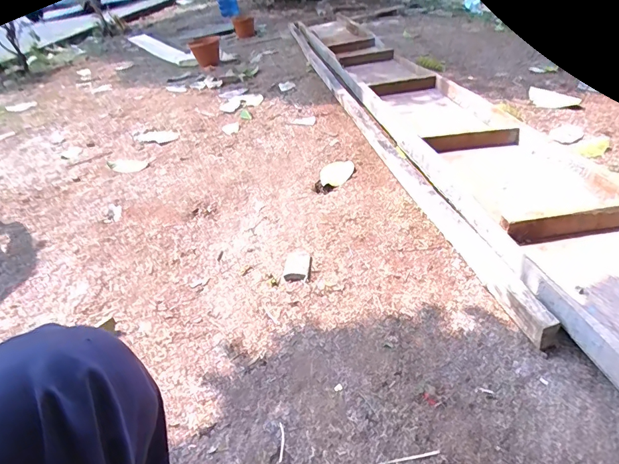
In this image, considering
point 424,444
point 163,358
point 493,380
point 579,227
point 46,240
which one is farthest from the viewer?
point 46,240

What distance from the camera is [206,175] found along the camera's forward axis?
56.79 inches

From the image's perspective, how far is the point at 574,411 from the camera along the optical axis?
2.053 ft

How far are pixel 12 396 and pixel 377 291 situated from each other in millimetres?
733

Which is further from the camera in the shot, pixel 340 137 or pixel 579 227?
pixel 340 137

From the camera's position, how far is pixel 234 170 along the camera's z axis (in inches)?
57.65

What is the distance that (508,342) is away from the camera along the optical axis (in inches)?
29.39

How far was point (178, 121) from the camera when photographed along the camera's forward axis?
6.476 feet

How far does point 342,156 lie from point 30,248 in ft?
3.363

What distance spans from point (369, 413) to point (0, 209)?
1491 mm

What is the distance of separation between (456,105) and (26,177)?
176.0 cm

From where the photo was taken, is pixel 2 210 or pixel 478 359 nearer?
pixel 478 359

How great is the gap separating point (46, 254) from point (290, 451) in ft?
3.043

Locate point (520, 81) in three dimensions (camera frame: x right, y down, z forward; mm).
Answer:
(994, -708, 1919)

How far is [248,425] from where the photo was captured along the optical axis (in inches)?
26.30

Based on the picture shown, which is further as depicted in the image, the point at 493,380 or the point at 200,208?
the point at 200,208

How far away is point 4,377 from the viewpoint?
0.254 m

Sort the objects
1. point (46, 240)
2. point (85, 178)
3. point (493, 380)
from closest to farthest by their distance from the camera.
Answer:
point (493, 380)
point (46, 240)
point (85, 178)

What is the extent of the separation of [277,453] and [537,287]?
0.554 meters

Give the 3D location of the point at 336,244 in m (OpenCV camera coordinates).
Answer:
(0.068, 0.033, 1.038)

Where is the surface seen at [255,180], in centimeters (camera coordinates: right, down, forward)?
(-18.4, -17.6, 139.0)

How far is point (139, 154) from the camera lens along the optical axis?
71.37 inches

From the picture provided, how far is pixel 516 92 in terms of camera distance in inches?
71.19
